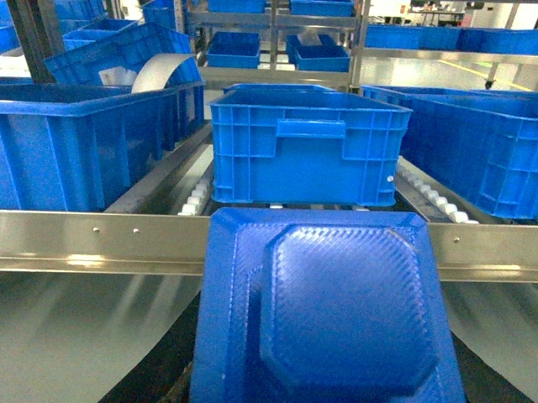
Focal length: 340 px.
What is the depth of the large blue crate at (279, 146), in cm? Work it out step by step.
Physical size ≈ 29.2 cm
Edges: (213, 145), (398, 149)
Apparent size = √((398 - 213)² + (149 - 145)²) = 185 px
Distance = focal length × physical size / apparent size = 340 × 29.2 / 185 = 53.7 cm
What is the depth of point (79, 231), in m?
0.483
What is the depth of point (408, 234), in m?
0.068
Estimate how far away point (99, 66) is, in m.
0.880
